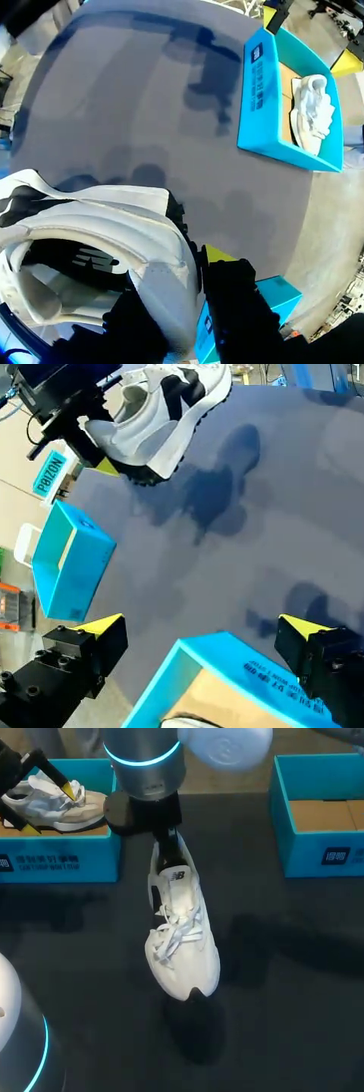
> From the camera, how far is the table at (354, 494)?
27.7 cm.
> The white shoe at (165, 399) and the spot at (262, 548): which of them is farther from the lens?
The spot at (262, 548).
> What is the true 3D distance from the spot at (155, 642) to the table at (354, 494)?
50.9 cm.
